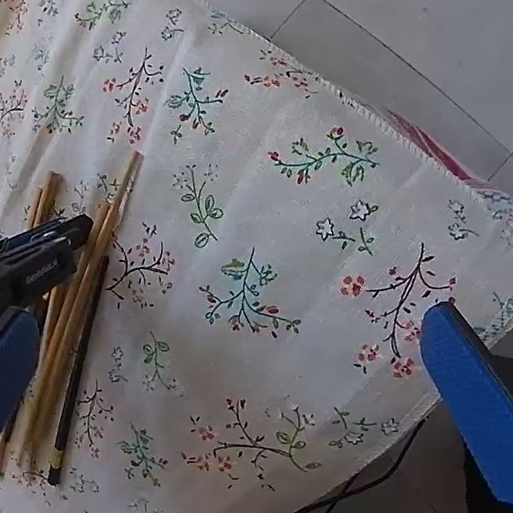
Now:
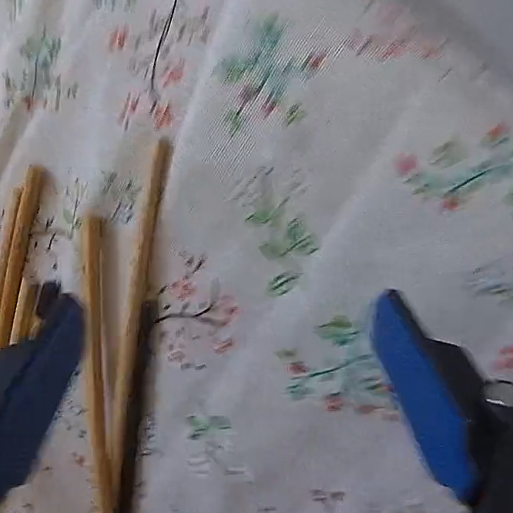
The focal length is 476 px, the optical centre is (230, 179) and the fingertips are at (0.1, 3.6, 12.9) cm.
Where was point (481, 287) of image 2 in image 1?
[325, 234]
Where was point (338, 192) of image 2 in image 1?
[234, 177]
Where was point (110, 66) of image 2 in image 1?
[103, 102]
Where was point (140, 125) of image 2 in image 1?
[121, 142]
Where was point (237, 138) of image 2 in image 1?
[176, 146]
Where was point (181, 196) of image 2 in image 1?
[145, 187]
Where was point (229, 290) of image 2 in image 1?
[169, 248]
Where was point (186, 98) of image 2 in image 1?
[149, 122]
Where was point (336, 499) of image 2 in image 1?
[241, 406]
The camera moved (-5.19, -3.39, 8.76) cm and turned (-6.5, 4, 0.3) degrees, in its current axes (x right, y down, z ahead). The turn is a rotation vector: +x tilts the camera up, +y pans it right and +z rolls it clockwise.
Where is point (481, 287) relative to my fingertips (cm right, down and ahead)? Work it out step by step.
Same point in image 1: (325, 234)
Lens distortion: too large to triangulate
Estimated depth ≈ 13.5 cm
Right of the camera ≈ 8.1 cm
Down from the camera ≈ 3.5 cm
Offset = (right, down, depth) - fingertips = (8.1, 3.5, 13.5) - (0.1, 3.6, 12.9) = (8.0, -0.1, 0.6) cm
Between the fingers? no
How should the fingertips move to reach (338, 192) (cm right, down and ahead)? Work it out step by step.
Same point in image 1: (234, 177)
Lens distortion: small
With the camera's turn undone = (234, 177) rotated by (6.5, -4, -0.3) degrees = (200, 123)
Parallax in x = 200 - 338 = -138 px
Pixels from centre = 200 - 230 = -30 px
Depth = (focal length · move right - pixels from centre · move ahead) / parallax = (476 · (-5.19) - (-30) · 8.76) / (-138) = (-2470.44 - (-262.8)) / (-138) = -2207.64 / (-138) = 16.0 cm
Right of the camera = (x - centre x) · depth / focal length = (338 - 230) · 16.0 / 476 = 3.6 cm
Down from the camera = (y - centre y) · depth / focal length = (192 - 179) · 16.0 / 476 = 0.4 cm
Offset = (right, down, depth) - fingertips = (3.6, 0.4, 16.0) - (0.1, 3.6, 12.9) = (3.5, -3.2, 3.1) cm
Between the fingers? no
